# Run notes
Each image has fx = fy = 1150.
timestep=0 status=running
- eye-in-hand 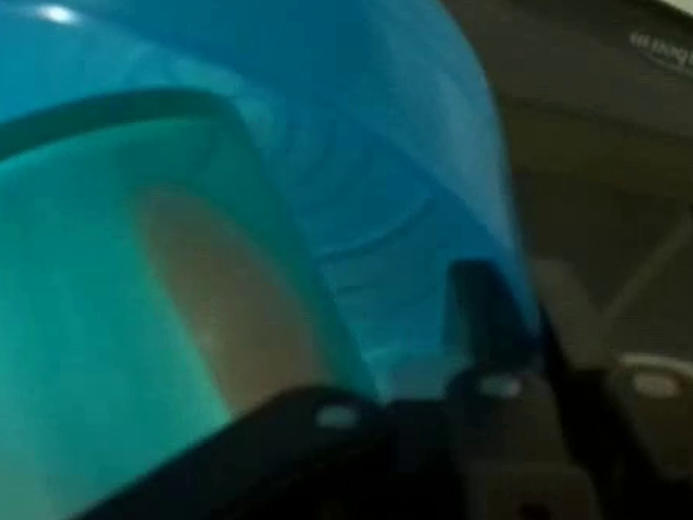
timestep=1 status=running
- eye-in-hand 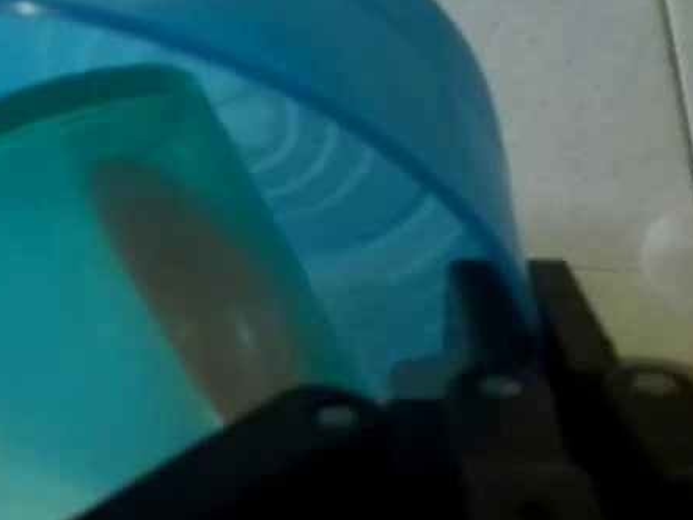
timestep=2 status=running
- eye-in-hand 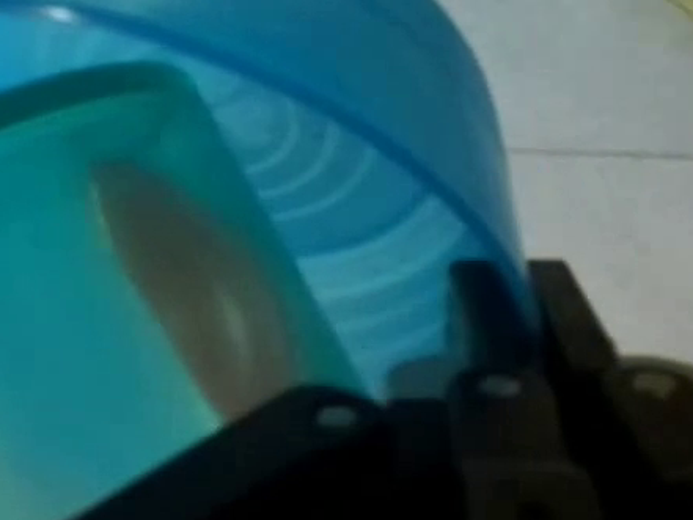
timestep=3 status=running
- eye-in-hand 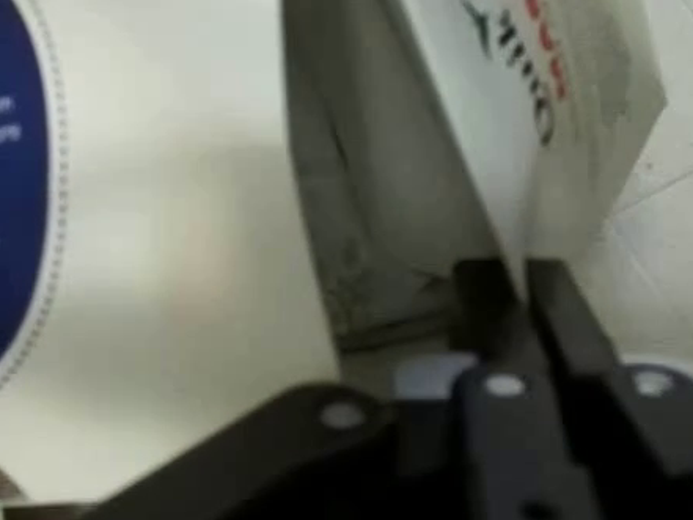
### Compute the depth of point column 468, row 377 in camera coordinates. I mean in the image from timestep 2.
13.1 centimetres

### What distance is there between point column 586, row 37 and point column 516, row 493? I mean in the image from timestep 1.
16.5 centimetres

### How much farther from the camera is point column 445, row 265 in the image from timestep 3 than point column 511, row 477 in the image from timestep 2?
5.8 centimetres

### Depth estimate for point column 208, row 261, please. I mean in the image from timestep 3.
13.4 centimetres

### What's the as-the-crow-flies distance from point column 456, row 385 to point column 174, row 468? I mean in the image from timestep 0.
3.5 centimetres

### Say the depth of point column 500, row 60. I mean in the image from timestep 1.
26.2 centimetres

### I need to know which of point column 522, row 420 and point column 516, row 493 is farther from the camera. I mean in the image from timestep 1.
point column 522, row 420

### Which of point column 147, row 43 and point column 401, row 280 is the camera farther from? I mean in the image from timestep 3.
point column 401, row 280

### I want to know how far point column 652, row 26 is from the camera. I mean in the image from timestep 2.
22.7 centimetres

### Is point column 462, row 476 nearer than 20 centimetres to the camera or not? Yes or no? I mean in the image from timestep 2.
yes

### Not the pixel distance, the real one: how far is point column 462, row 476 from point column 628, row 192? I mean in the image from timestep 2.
17.3 centimetres

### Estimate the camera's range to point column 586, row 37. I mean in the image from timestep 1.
24.8 centimetres

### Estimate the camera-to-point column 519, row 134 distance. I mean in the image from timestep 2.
26.2 centimetres

